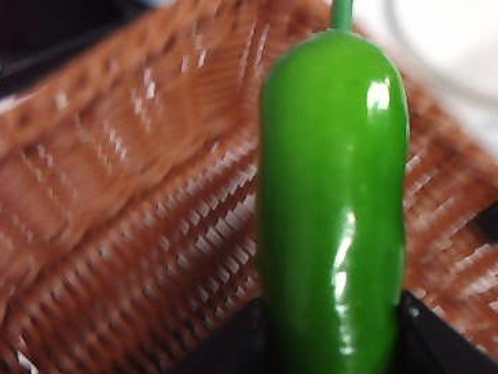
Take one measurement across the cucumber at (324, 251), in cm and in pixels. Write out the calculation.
Actual size ≈ 2.6 cm
Edges: (258, 253), (404, 250)
Size in pixels = √((404 - 258)² + (253 - 250)²) = 146 px
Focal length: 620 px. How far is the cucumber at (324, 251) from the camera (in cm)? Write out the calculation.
Depth = focal length × actual size / size in pixels = 620 × 2.6 / 146 = 11.0 cm
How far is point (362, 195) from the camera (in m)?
0.105
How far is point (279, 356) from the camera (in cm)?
11.2
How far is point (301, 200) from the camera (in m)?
0.104
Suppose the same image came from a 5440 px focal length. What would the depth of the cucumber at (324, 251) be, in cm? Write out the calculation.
Depth = focal length × actual size / size in pixels = 5440 × 2.6 / 146 = 96.9 cm
